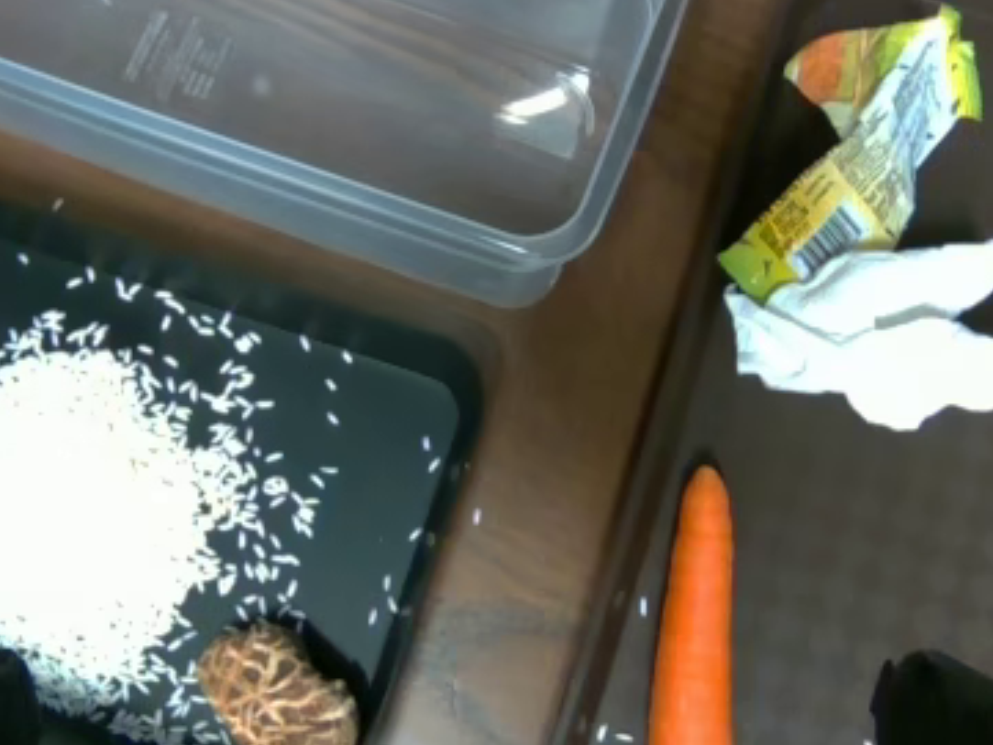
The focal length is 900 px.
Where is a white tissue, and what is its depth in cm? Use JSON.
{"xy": [856, 336], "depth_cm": 32.6}
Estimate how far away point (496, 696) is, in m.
0.33
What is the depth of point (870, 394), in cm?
32.8
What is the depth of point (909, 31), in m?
0.33
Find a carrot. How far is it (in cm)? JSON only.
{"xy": [691, 672], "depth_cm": 31.4}
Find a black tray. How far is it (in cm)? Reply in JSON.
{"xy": [972, 537], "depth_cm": 33.7}
